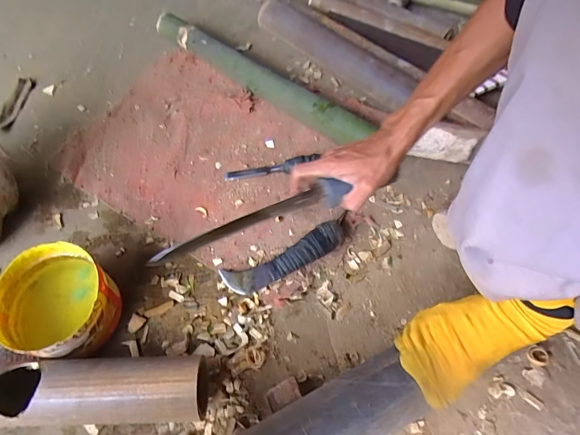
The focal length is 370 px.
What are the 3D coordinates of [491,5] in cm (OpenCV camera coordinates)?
(18.8, -20.1, 36.5)

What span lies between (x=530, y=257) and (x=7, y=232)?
75.8 centimetres

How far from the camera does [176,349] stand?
53.1cm

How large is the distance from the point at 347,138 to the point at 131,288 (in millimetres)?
451

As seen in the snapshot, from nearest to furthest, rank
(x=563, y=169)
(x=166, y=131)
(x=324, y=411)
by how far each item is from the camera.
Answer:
1. (x=563, y=169)
2. (x=324, y=411)
3. (x=166, y=131)

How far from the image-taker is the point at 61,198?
665mm

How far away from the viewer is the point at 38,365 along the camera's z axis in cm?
45.7

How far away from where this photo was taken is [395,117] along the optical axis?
423 millimetres

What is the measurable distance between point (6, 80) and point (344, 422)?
1.087 m

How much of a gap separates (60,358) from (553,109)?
0.572m

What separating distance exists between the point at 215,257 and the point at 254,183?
0.535 feet

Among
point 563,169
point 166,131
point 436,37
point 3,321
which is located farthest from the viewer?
point 436,37

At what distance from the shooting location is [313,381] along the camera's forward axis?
0.521m

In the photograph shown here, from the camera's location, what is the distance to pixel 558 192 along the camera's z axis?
19.6 centimetres

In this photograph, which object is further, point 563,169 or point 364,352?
point 364,352

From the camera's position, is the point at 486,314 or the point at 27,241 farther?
the point at 27,241

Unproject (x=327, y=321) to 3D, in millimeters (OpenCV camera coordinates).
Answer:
(54, 160, 567)

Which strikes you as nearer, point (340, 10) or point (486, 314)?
point (486, 314)

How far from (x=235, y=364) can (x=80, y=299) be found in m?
0.263

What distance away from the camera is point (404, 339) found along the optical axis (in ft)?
1.488

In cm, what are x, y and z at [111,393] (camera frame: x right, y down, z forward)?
(-21.5, 21.1, 42.1)

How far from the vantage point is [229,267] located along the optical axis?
23.77 inches

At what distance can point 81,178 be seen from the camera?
682 mm
